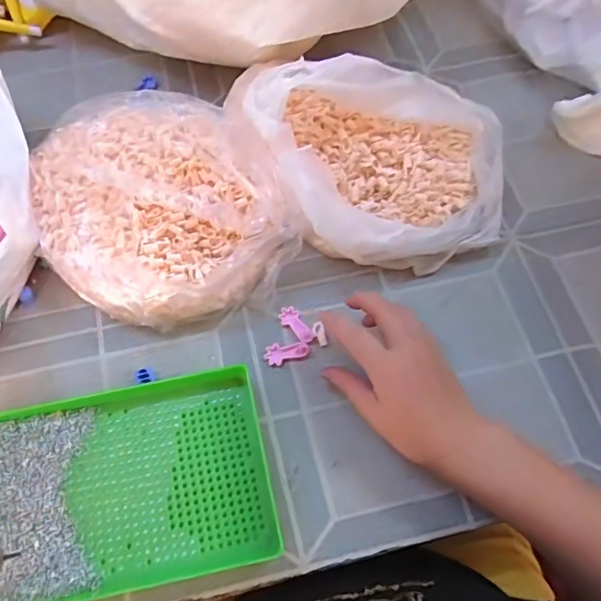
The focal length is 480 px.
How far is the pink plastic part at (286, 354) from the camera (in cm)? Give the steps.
Opposite edges: (263, 355), (309, 353)
Physical size ≈ 4.3 cm
Apparent size = √((309 - 263)² + (355 - 353)²) = 46 px
Distance = focal length · physical size / apparent size = 480 · 4.3 / 46 = 44.9 cm
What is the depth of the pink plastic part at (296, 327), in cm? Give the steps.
Opposite edges: (280, 309), (313, 339)
Physical size ≈ 4.2 cm
Apparent size = √((313 - 280)² + (339 - 309)²) = 45 px
Distance = focal length · physical size / apparent size = 480 · 4.2 / 45 = 44.8 cm
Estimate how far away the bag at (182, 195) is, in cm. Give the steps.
Opposite edges: (32, 209), (299, 210)
Physical size ≈ 25.7 cm
Apparent size = √((299 - 32)² + (210 - 209)²) = 267 px
Distance = focal length · physical size / apparent size = 480 · 25.7 / 267 = 46.2 cm
